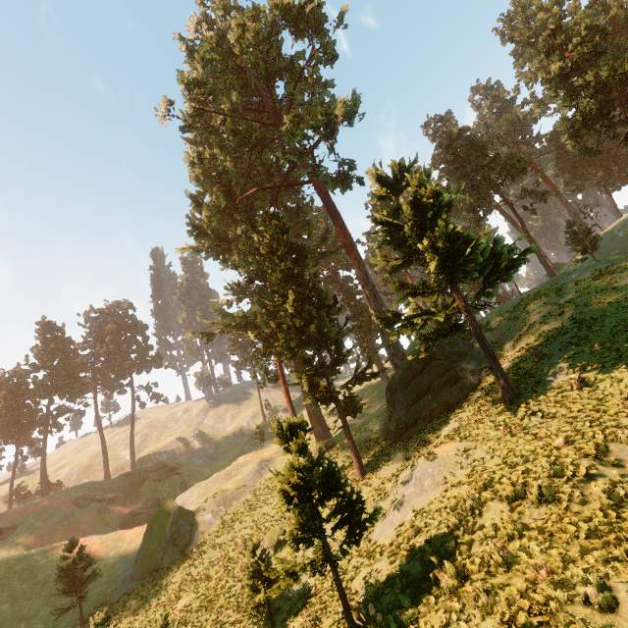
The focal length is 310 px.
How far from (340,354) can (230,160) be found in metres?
24.6

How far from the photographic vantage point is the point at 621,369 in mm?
13578

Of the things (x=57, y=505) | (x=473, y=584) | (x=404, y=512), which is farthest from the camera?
(x=57, y=505)

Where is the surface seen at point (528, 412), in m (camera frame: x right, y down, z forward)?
(9.31, 4.28, 13.64)

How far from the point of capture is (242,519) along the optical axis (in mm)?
27125

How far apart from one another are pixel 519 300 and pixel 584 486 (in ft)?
93.7

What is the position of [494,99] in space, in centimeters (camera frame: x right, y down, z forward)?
(3709, -4417, 6469)

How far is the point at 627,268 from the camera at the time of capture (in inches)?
890

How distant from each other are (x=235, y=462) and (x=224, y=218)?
32218 mm

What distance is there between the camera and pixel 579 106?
25625mm

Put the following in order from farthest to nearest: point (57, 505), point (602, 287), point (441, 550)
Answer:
point (57, 505), point (602, 287), point (441, 550)

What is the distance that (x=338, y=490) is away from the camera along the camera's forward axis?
32.4ft

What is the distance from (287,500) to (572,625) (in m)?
6.40

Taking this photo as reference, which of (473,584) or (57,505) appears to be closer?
(473,584)

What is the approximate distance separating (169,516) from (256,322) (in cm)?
2039

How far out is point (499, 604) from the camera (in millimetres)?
6203

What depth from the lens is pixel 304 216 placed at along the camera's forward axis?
43.8 m

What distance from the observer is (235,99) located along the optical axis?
32375 millimetres

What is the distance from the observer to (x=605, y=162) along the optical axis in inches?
2069

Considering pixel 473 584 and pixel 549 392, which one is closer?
pixel 473 584

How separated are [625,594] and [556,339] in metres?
18.0

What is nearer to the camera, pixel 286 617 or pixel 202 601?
pixel 286 617

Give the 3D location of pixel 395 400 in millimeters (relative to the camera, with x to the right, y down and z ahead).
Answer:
(6903, 7316, 26453)
